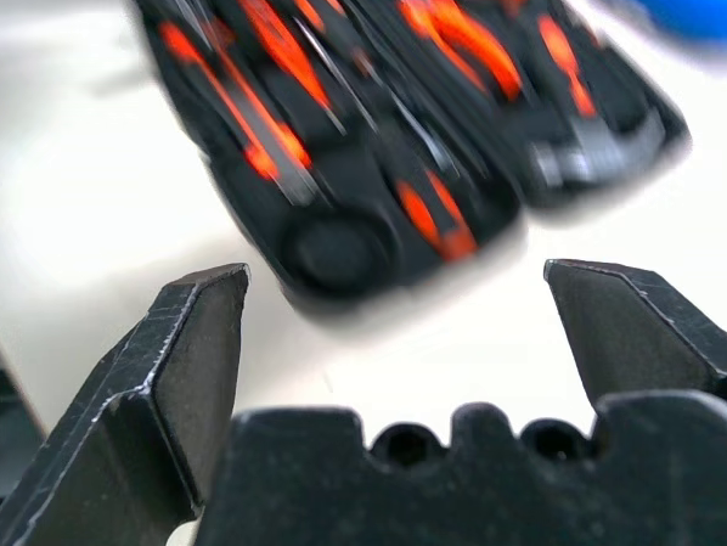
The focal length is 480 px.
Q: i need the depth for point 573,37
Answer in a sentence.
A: The image puts point 573,37 at a depth of 317 millimeters.
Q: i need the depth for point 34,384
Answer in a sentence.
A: The image puts point 34,384 at a depth of 188 millimeters.
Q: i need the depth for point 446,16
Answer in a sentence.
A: The image puts point 446,16 at a depth of 309 millimeters.
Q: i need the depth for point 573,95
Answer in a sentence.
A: The image puts point 573,95 at a depth of 295 millimeters.
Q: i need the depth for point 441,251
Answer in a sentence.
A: The image puts point 441,251 at a depth of 227 millimeters.
